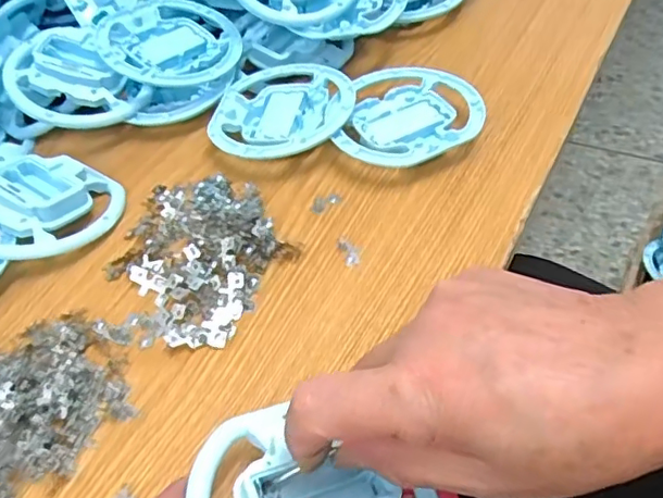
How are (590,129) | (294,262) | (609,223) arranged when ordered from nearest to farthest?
(294,262)
(609,223)
(590,129)

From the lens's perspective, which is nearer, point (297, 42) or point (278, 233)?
point (278, 233)

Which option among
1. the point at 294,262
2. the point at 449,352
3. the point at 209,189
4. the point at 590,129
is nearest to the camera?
the point at 449,352

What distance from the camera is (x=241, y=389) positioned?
1.025ft

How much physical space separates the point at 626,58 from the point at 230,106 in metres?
1.570

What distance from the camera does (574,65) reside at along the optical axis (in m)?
0.481

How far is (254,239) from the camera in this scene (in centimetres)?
37.1

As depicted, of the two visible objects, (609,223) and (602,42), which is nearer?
(602,42)

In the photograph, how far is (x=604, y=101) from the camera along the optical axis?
5.227 feet

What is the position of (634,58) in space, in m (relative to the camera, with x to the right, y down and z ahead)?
(0.823, -0.519, 1.688)

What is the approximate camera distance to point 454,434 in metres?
0.202

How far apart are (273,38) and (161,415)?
31.0cm

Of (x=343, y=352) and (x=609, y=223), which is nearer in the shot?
(x=343, y=352)

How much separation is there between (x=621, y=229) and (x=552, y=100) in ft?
3.297

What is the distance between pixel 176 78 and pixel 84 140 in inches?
3.63

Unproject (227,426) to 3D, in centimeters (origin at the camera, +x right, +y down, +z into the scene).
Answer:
(-4.5, 7.6, 26.7)

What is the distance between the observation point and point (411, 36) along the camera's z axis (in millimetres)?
530

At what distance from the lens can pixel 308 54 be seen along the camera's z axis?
48.0cm

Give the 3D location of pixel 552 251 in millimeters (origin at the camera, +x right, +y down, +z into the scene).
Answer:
(470, 6, 1320)

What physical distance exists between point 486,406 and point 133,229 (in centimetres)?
27.2

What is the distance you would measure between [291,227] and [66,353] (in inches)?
5.74

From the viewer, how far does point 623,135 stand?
1.518 m

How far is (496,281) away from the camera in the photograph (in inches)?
9.34
